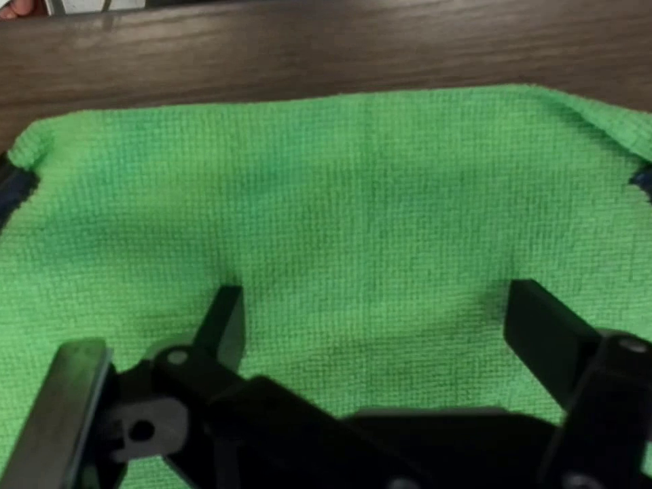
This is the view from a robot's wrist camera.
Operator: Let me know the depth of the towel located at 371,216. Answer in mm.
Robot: The towel located at 371,216 lies at roughly 154 mm from the camera.
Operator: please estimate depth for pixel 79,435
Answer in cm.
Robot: In camera coordinates, pixel 79,435 has a depth of 8.5 cm.
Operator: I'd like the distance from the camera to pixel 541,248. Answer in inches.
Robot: From the lens, pixel 541,248 is about 6.4 in away.
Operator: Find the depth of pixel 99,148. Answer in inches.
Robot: Relative to the camera, pixel 99,148 sits at a depth of 5.5 in.
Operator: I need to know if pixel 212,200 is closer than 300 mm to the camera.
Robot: yes
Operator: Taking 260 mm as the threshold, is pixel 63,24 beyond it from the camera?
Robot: no
